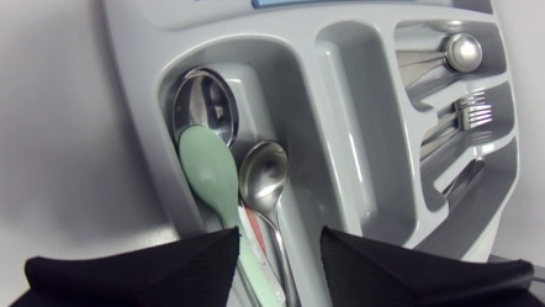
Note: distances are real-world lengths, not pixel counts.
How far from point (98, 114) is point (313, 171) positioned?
10.3 centimetres

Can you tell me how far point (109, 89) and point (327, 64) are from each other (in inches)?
4.47

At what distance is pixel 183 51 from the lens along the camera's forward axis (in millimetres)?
92

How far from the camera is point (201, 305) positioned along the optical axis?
0.274 ft

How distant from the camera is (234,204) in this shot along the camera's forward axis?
0.401 ft

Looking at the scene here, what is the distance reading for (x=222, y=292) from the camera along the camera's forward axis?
10.9 cm

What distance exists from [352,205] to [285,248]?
0.154 ft

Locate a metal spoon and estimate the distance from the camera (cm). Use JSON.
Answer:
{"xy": [265, 175], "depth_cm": 12.9}

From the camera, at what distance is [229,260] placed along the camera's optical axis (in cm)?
11.9

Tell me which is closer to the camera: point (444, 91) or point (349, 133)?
point (349, 133)

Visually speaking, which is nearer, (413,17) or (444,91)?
(413,17)

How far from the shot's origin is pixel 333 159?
4.67 inches

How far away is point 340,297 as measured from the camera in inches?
3.91

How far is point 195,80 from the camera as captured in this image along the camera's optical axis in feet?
0.362

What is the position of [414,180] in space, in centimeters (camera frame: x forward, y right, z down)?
(14.2, 7.9, 1.5)

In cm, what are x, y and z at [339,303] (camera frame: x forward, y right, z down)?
(10.2, 2.7, 6.2)

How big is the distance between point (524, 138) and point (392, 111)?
0.564m

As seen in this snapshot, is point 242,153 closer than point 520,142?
Yes
